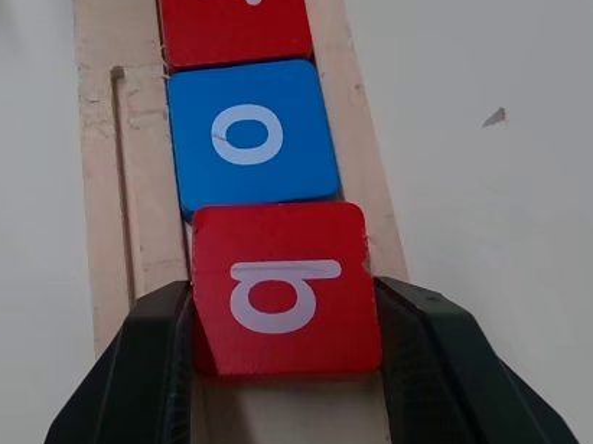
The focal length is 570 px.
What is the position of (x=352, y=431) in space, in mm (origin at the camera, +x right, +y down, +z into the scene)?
(10, 38, 103)

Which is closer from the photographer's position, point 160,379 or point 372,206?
point 160,379

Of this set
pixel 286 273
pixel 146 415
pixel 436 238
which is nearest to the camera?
pixel 146 415

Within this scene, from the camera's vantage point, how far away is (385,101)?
0.435ft

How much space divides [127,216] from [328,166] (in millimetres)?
41

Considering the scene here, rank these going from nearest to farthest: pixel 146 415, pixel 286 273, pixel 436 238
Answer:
pixel 146 415 → pixel 286 273 → pixel 436 238

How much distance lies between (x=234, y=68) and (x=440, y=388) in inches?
2.92

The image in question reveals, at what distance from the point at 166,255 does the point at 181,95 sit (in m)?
0.032

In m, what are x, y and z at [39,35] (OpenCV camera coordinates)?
(-0.059, -0.043, 0.126)

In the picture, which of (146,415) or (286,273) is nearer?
(146,415)

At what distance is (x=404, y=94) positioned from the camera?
134 millimetres

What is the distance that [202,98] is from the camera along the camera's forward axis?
112 mm

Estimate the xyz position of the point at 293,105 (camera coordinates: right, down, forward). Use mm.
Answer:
(-1, -23, 114)

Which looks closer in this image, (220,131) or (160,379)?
(160,379)

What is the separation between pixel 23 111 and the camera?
0.391ft

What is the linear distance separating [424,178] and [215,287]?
0.192 ft

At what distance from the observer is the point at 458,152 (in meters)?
0.131

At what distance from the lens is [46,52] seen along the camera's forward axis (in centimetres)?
12.5

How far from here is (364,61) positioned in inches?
5.32

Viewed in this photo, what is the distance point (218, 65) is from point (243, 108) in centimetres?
1.2

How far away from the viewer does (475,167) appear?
0.429 ft

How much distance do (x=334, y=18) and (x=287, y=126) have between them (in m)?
0.036

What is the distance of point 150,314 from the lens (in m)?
0.079
